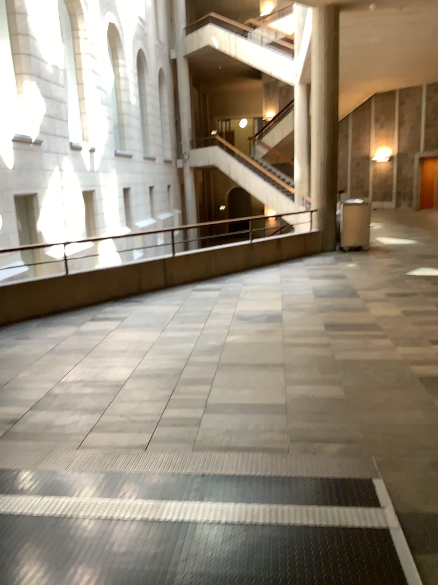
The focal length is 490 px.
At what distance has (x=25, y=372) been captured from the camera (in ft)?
14.8

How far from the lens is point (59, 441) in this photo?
3223mm

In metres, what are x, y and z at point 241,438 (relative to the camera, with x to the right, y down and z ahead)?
(0.15, 0.99, 3.16)

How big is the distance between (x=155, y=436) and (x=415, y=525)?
5.38ft

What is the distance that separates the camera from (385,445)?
9.84 ft

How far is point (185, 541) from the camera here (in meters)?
2.24

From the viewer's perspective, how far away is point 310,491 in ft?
8.50

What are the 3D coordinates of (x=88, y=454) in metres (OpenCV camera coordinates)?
(-0.80, 1.05, 3.04)

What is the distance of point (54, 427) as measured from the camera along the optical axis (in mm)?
3414

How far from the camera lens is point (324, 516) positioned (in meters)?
2.31

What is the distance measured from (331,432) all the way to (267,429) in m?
0.42

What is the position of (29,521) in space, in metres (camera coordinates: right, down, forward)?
(-0.92, 1.14, 2.38)

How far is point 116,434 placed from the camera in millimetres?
3287

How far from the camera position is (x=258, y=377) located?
4.16m

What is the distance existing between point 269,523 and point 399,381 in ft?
6.76

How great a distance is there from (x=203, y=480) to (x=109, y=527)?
23.1 inches
